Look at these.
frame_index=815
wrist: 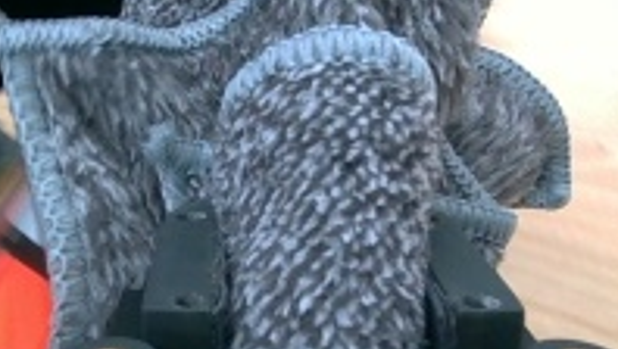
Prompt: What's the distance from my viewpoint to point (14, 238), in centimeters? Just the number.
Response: 14.7

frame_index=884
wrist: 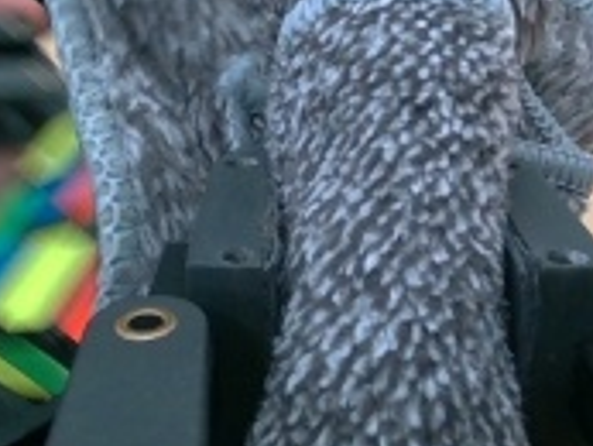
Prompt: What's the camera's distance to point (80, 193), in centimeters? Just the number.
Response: 15.3

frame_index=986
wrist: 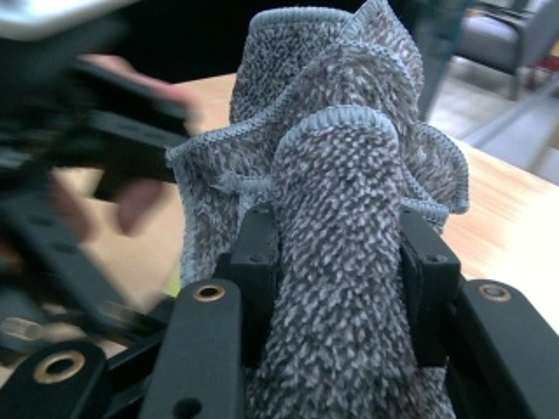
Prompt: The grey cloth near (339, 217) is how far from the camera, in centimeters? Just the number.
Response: 7.8

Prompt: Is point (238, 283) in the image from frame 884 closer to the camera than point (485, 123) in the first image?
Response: yes

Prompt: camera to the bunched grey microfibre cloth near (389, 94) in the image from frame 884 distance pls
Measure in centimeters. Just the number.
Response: 8.3

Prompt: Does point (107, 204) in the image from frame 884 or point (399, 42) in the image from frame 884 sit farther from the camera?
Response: point (107, 204) in the image from frame 884

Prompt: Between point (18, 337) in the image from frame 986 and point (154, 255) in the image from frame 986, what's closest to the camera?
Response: point (18, 337) in the image from frame 986

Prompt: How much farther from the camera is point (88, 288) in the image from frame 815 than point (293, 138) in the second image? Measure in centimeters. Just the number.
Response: 3.2

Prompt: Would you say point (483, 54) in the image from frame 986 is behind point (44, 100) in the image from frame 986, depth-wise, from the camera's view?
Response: yes

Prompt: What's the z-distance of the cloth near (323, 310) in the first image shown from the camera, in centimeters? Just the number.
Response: 7.5

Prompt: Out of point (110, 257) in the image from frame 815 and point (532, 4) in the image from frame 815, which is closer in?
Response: point (110, 257) in the image from frame 815

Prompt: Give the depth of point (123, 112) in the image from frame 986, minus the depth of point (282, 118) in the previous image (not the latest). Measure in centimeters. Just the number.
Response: 6.3

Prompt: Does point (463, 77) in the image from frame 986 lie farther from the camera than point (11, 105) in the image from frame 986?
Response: yes

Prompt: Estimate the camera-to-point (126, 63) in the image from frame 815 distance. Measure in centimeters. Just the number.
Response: 12.3

